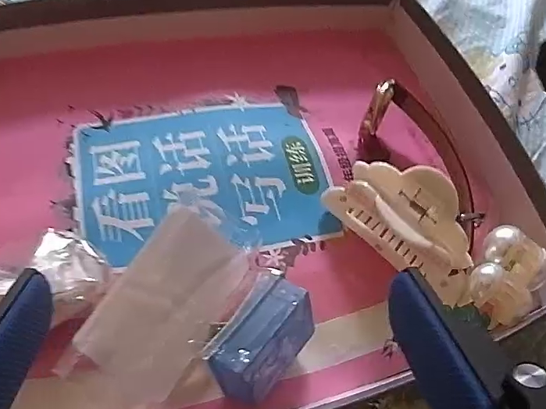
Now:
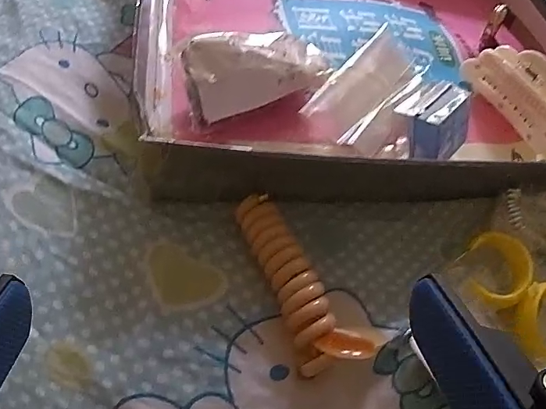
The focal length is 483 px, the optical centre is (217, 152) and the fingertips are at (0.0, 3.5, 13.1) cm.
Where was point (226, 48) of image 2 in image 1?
out of view
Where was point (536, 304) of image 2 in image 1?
out of view
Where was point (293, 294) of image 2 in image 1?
out of view
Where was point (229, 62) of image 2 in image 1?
out of view
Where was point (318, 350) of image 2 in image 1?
out of view
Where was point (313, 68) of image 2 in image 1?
[75, 293]
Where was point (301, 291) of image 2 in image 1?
out of view
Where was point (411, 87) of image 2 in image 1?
[230, 271]
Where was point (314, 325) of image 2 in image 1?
out of view
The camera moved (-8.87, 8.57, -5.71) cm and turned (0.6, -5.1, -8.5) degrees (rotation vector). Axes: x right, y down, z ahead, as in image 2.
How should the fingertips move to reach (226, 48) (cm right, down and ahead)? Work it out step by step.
Match in image 1: out of view, so can't triangulate
Depth by eye ~ 21.2 cm
Right of the camera = (x - centre x) * depth / focal length = (226 - 217) * 21.2 / 483 = 0.4 cm
Down from the camera = (y - centre y) * depth / focal length = (48 - 152) * 21.2 / 483 = -4.6 cm
Offset = (right, down, depth) - fingertips = (0.4, -4.6, 21.2) - (0.0, 3.5, 13.1) = (0.4, -8.1, 8.1) cm
Is that point where the fingertips would close? no
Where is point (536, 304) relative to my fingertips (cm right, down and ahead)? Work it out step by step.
Match in image 1: out of view, so can't triangulate
Depth by eye ~ 17.1 cm
Right of the camera ~ 14.1 cm
Down from the camera ~ 6.7 cm
Offset = (right, down, depth) - fingertips = (14.1, 6.7, 17.1) - (0.0, 3.5, 13.1) = (14.1, 3.2, 4.0) cm
Is that point where the fingertips would close? no
